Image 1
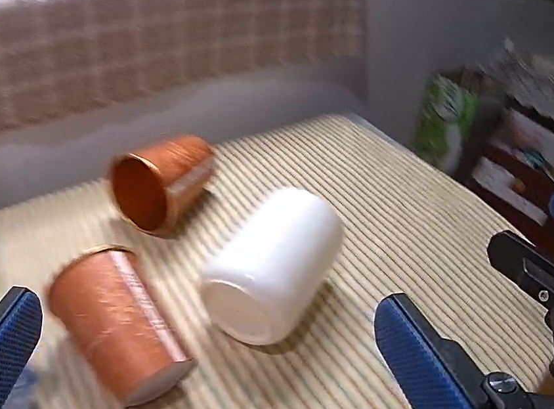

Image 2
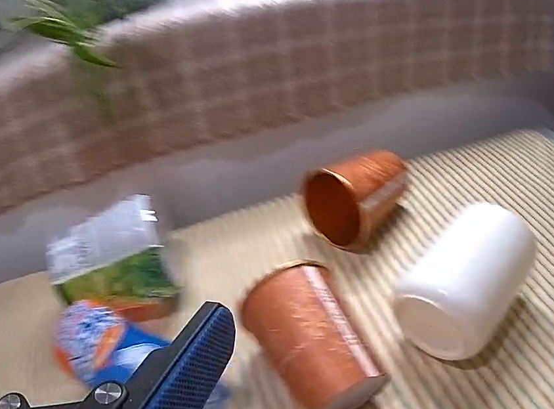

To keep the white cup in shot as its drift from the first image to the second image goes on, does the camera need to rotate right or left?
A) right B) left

A) right

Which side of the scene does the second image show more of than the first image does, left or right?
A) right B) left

B) left

